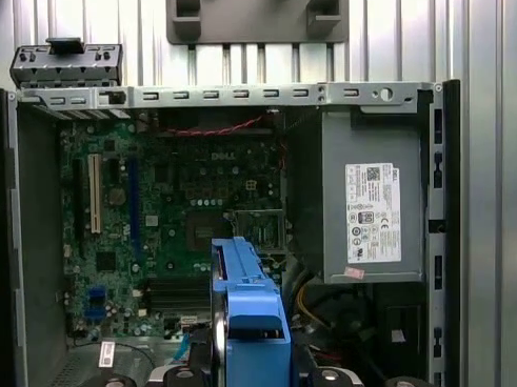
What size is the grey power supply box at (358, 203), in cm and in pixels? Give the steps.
Physical size ≈ 12.9 cm
Edge pixels: (358, 114), (358, 279)
Size in pixels = 279 − 114 = 165 px
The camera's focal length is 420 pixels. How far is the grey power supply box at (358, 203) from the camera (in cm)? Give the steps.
Depth = focal length × physical size / size in pixels = 420 × 12.9 / 165 = 32.8 cm
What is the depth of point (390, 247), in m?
0.325
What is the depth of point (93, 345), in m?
0.471
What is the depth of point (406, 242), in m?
0.325
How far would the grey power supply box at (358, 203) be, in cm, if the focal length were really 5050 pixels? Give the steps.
Depth = focal length × physical size / size in pixels = 5050 × 12.9 / 165 = 394.8 cm
